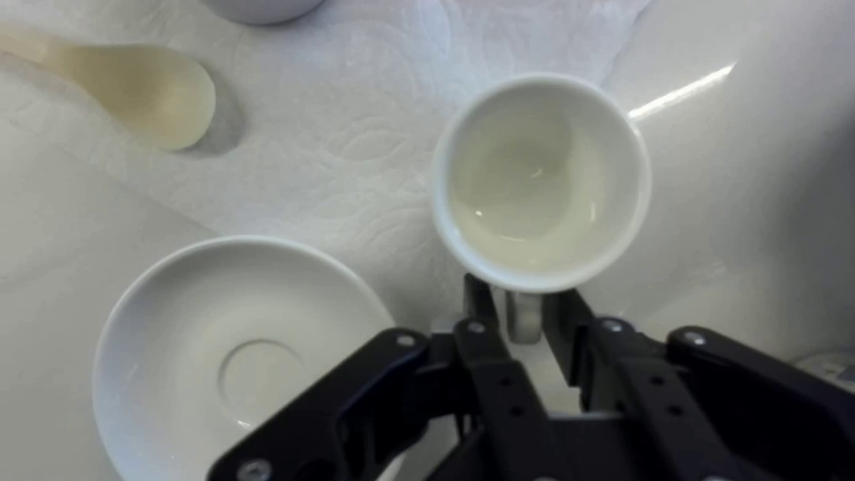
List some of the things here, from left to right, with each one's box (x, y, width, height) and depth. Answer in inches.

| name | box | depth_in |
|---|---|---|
| white paper towel | [0, 0, 648, 327] | 7.5 |
| white saucer | [93, 236, 300, 245] | 7.7 |

